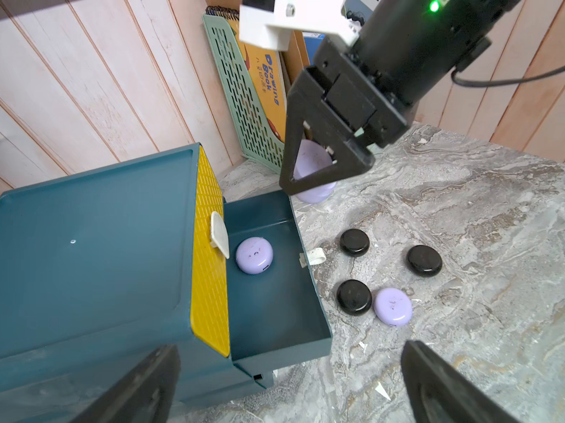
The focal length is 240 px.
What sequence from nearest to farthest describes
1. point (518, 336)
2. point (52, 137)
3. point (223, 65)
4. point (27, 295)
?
point (27, 295) < point (518, 336) < point (52, 137) < point (223, 65)

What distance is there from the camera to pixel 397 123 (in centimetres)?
12.5

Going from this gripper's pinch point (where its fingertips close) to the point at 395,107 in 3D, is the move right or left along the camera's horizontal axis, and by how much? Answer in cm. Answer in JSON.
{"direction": "right", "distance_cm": 5.7}

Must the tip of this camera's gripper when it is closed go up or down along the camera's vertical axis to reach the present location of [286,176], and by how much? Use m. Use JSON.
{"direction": "up", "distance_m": 0.078}

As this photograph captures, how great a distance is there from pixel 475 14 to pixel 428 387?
0.144 metres

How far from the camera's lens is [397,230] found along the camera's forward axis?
0.403 m

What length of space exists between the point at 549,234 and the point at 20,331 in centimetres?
61.4

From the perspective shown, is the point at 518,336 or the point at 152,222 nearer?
the point at 152,222

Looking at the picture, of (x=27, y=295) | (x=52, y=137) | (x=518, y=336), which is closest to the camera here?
(x=27, y=295)

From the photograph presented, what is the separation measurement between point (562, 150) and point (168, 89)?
0.790 meters

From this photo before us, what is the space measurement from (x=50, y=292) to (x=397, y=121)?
0.238m

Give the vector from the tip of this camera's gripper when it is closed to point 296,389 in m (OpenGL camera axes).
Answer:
(0.015, -0.153, -0.193)

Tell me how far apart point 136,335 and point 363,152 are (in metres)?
0.162

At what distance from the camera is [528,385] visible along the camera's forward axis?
253mm

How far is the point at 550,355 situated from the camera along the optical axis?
0.265 meters

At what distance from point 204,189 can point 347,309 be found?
237 millimetres

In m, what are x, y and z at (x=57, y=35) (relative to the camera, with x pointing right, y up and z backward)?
(-0.314, 0.232, -0.347)

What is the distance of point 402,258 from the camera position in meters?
0.370

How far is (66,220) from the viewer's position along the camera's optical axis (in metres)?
0.207

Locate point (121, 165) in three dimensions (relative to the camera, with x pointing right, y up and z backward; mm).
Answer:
(-159, 43, -242)

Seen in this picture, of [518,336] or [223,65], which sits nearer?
[518,336]

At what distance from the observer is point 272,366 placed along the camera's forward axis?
22.0cm

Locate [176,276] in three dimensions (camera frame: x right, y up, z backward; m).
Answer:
(-0.067, -0.039, -0.152)

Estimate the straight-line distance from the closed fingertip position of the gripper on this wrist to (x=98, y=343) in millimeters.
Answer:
111

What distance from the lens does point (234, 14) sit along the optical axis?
0.366 metres

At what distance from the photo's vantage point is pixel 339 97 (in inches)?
5.08

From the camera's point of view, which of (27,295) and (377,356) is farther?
(377,356)
